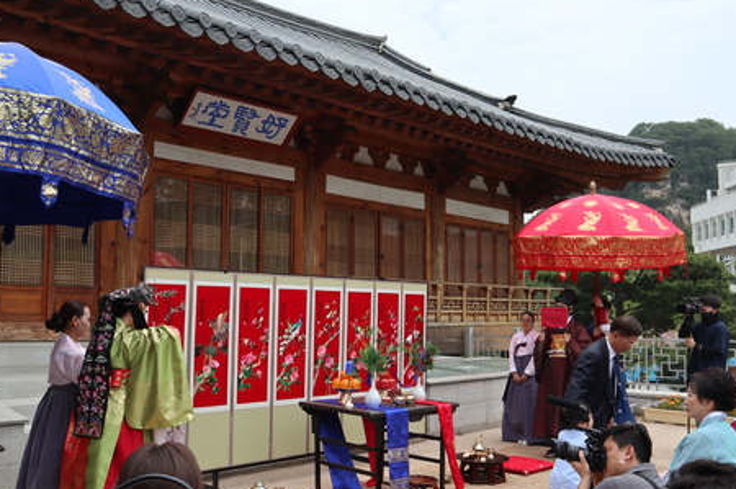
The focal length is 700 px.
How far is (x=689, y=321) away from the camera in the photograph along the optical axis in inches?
345

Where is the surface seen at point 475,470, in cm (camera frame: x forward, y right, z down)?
(703, 106, 225)

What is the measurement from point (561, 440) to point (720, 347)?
5.22 metres

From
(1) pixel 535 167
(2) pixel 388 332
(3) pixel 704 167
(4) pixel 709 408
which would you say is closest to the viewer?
(4) pixel 709 408

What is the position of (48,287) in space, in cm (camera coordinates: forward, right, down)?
(724, -342, 45)

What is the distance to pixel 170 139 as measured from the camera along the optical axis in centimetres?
812

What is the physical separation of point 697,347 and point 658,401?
177 inches

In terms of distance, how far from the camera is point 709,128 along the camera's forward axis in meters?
76.9

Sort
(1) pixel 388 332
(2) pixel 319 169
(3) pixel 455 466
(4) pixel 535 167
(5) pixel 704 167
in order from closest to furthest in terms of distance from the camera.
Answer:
(3) pixel 455 466 < (1) pixel 388 332 < (2) pixel 319 169 < (4) pixel 535 167 < (5) pixel 704 167

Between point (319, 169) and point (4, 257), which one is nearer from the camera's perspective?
point (4, 257)

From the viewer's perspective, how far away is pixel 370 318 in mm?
7693

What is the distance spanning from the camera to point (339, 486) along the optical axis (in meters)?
6.25

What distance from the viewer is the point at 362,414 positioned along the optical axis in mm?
5845

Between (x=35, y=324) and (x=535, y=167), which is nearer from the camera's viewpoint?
(x=35, y=324)

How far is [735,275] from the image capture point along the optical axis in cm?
2668

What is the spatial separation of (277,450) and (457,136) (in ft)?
16.5

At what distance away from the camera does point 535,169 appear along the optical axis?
12.6 m

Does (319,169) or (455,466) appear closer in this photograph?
(455,466)

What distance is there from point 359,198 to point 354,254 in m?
0.83

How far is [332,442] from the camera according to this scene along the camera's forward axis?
617 cm

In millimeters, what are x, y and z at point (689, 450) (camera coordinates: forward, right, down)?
(3948, 1751, 1129)

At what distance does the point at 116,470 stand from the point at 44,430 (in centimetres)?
56

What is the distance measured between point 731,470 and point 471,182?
10.8 metres
